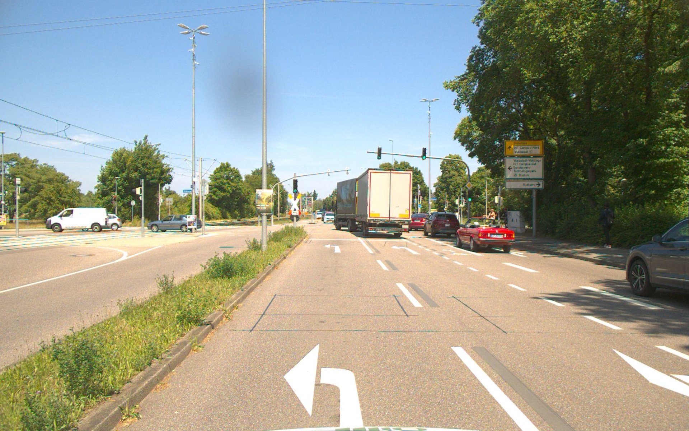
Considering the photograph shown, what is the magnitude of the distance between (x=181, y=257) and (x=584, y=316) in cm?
1371

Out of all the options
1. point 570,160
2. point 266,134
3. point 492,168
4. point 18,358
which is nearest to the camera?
point 18,358

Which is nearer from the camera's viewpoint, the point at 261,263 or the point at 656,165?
the point at 261,263

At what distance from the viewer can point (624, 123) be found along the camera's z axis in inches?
1007

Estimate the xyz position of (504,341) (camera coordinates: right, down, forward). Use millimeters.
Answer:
(1894, 1504, 7102)

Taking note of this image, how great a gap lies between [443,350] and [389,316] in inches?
88.1

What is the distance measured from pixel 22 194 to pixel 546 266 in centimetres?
3283

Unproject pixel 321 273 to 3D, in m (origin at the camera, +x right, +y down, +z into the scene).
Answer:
(-0.72, 1.46, 14.39)

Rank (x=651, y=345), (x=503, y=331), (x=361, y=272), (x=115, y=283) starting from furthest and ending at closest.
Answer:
1. (x=361, y=272)
2. (x=115, y=283)
3. (x=503, y=331)
4. (x=651, y=345)

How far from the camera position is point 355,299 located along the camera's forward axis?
1030 cm

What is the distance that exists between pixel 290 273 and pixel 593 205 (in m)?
22.1

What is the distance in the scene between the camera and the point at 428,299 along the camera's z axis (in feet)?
34.0

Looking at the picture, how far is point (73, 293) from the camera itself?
439 inches

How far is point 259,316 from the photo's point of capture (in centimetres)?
845

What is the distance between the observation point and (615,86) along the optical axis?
25.9 metres

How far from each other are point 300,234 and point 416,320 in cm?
2219

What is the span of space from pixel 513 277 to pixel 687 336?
261 inches

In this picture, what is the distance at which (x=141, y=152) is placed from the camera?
71.1m

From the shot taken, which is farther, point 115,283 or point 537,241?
point 537,241

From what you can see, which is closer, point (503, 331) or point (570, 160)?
point (503, 331)

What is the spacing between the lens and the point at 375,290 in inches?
452

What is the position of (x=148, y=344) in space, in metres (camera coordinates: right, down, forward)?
(-2.04, 1.28, 5.89)

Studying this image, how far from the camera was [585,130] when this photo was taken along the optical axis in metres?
30.8
